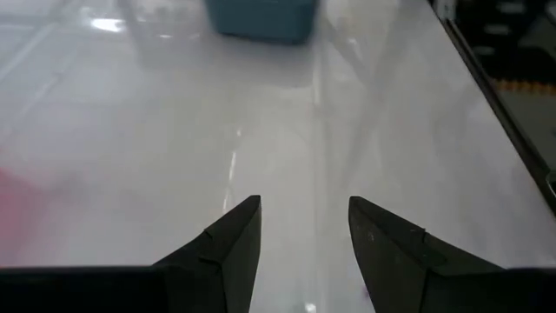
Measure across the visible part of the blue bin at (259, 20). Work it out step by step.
Actual size ≈ 12.7 cm
Opposite edges: (211, 22), (313, 22)
Size in the image = 313 - 211 = 102 px
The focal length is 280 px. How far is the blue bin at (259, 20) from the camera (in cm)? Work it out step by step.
Depth = focal length · actual size / size in the image = 280 · 12.7 / 102 = 34.9 cm
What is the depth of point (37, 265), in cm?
19.5
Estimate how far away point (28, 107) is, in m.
0.283
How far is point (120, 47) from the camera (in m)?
0.349
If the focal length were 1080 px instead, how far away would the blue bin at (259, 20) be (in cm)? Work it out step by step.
Depth = focal length · actual size / size in the image = 1080 · 12.7 / 102 = 134.5 cm
